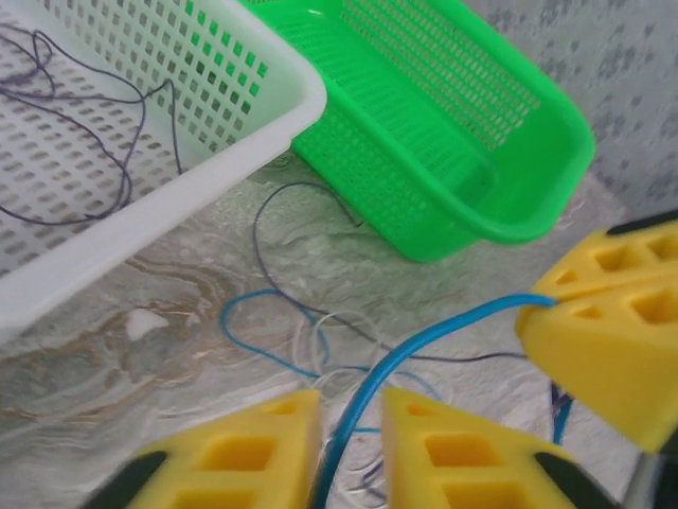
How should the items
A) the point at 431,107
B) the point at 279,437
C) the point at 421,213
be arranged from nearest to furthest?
the point at 279,437 → the point at 421,213 → the point at 431,107

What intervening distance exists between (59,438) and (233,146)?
162 mm

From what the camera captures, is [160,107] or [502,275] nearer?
[160,107]

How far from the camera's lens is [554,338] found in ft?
0.345

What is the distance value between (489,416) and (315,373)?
0.445 feet

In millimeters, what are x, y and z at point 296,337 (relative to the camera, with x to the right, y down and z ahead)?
(-31, 54, 272)

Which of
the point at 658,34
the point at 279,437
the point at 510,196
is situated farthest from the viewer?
the point at 658,34

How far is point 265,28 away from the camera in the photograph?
25.1 cm

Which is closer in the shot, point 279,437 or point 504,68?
point 279,437

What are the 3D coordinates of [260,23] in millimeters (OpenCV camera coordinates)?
(-51, -141, 252)

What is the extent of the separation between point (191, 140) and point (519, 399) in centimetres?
31.5

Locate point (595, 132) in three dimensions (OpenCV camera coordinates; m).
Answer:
(0.373, -0.183, 0.611)

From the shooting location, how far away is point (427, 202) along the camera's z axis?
28.2 cm

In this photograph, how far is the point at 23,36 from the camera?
0.301 metres

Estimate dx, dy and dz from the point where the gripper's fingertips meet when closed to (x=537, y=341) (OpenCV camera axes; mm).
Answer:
(50, -12, 16)

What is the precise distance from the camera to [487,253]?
15.45 inches

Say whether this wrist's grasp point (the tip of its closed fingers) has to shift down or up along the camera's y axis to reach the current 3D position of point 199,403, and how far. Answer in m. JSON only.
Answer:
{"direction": "down", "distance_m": 0.047}

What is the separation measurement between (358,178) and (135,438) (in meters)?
0.217

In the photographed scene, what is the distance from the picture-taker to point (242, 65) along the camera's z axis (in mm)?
261

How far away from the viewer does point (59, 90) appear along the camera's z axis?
0.949ft

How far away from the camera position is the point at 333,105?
27.5 cm

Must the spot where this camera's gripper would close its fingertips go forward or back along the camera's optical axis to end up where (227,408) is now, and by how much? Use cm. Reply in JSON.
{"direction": "forward", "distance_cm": 14.0}

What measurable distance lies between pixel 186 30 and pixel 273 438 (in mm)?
280

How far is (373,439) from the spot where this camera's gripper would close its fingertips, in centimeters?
18.3

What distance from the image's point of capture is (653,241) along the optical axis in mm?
113

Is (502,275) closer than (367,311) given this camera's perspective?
No

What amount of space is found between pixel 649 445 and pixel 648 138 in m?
0.621
